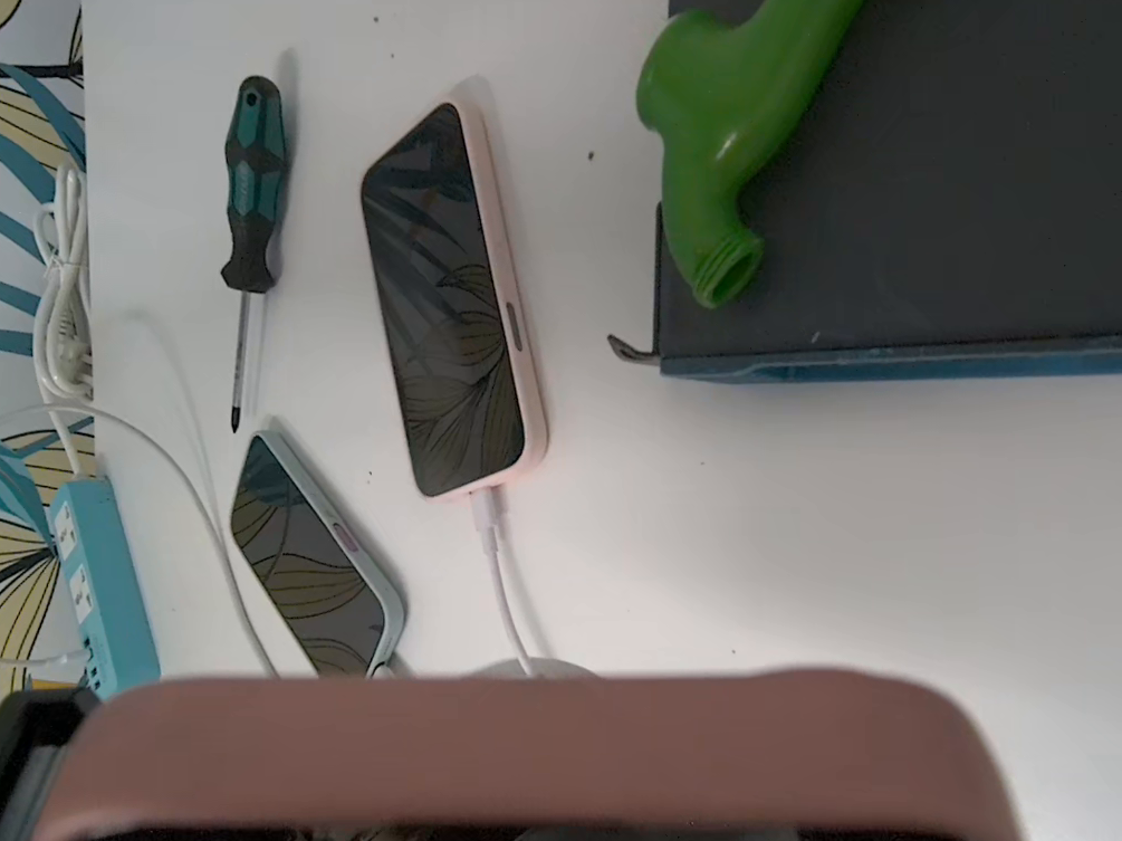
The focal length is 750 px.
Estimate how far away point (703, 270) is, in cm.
19.0
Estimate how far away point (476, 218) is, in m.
0.31
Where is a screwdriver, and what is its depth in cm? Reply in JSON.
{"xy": [256, 152], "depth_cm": 38.9}
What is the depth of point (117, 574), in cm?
56.9
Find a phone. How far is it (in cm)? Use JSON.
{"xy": [434, 227], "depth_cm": 32.5}
